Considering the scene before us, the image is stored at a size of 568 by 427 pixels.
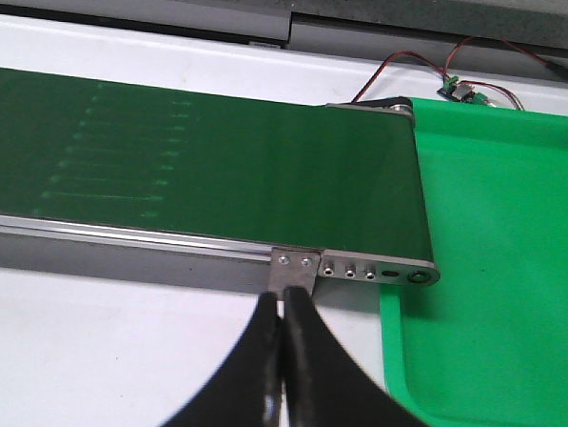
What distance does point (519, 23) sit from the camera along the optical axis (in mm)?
501

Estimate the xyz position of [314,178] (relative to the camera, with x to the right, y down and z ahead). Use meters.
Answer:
(0.023, -0.026, 0.349)

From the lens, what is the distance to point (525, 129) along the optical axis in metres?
0.477

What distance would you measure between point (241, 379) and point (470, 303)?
1.098 ft

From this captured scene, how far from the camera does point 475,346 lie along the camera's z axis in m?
0.349

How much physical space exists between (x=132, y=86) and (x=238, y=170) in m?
0.127

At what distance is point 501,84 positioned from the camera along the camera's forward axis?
1.832 feet

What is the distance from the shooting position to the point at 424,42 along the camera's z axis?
1.795 feet

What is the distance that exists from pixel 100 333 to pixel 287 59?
0.372m

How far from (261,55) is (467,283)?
346 mm

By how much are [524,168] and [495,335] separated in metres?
0.197

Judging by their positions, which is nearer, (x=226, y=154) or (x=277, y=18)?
(x=226, y=154)

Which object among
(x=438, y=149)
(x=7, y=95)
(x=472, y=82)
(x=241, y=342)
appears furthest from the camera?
(x=472, y=82)

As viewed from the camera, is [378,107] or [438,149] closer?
[378,107]

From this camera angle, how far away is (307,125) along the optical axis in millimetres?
383

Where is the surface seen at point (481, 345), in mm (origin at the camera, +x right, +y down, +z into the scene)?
(145, 96, 350)

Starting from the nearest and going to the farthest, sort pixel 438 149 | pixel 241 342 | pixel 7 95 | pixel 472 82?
pixel 241 342 → pixel 7 95 → pixel 438 149 → pixel 472 82

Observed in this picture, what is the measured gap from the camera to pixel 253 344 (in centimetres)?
8.7

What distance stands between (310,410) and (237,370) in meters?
0.016

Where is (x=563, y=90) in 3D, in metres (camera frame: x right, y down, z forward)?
(0.332, -0.146, 0.560)

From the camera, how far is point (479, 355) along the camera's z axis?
34.6 cm

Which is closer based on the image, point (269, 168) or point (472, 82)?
point (269, 168)

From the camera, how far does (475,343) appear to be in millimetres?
350
